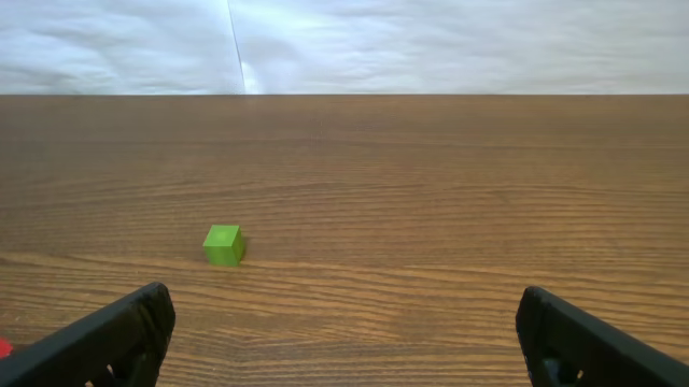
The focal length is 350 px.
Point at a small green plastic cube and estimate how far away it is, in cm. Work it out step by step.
Location: (223, 245)
Edge pixels: (203, 243), (243, 246)
Span in the image = sqrt((243 - 203)^2 + (246 - 243)^2) = 40 px
Actual span ≈ 3.5 cm
Distance = focal length * actual span / span in the image = 350 * 3.5 / 40 = 30.6 cm
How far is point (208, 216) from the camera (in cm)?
38.2
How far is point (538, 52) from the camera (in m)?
0.569
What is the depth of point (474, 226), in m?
0.356
